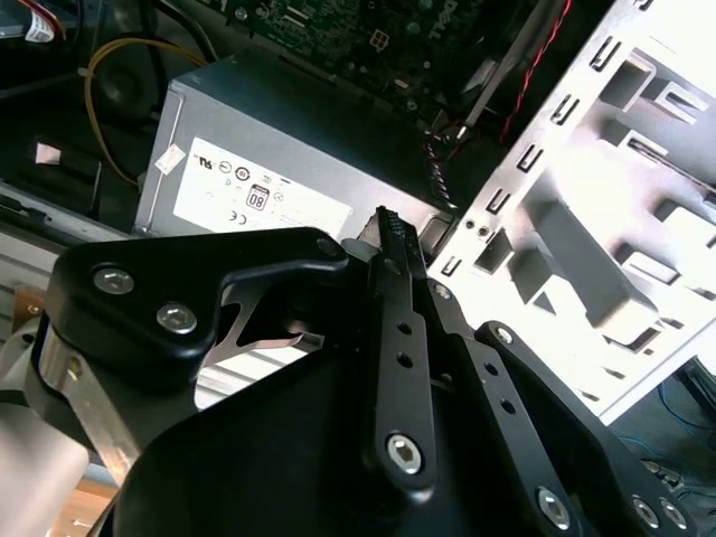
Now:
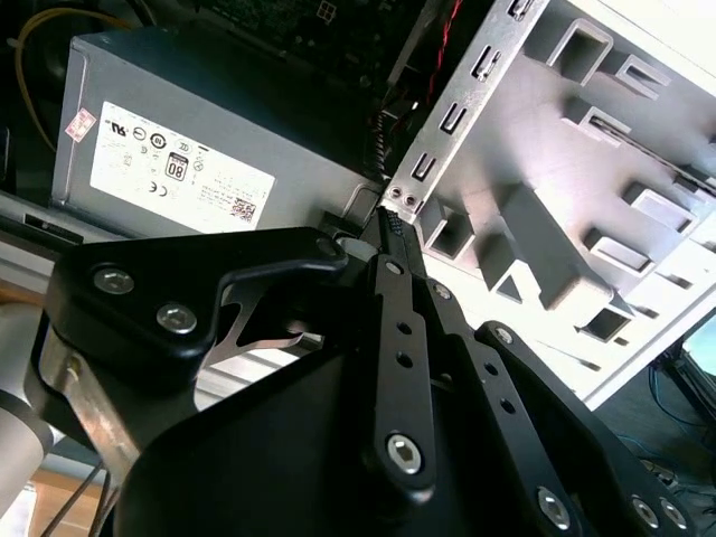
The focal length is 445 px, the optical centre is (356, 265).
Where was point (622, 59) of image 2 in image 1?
[662, 86]
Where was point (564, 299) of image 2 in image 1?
[611, 318]
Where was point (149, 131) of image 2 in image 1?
[234, 165]
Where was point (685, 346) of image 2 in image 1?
hidden
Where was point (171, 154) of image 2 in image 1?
[254, 186]
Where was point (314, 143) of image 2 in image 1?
[388, 175]
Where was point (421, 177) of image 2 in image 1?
[494, 210]
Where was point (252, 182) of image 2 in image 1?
[329, 212]
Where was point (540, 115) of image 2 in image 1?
[578, 137]
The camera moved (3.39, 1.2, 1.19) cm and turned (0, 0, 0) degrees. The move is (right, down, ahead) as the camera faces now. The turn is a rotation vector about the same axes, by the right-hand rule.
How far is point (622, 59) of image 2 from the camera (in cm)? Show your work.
In image 1: (662, 86)
Lens distortion: small
Corrected for the turn = (662, 86) rotated by (0, 0, 0) degrees = (662, 86)
Parallax in x = 662 - 622 = 40 px
Pixels from centre = 662 - 356 = 306 px
Depth = (focal length × move right - pixels from centre × move ahead) / parallax = (445 × 3.39 - 306 × 1.19) / 40 = (1508.55 - 364.14) / 40 = 1144.41 / 40 = 28.6 cm
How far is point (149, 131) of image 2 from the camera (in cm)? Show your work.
In image 1: (234, 165)
Lens distortion: small
Corrected for the turn = (234, 165) rotated by (0, 0, 0) degrees = (234, 165)
Parallax in x = 234 - 149 = 85 px
Pixels from centre = 234 - 356 = -122 px
Depth = (focal length × move right - pixels from centre × move ahead) / parallax = (445 × 3.39 - (-122) × 1.19) / 85 = (1508.55 - (-145.18)) / 85 = 1653.73 / 85 = 19.5 cm
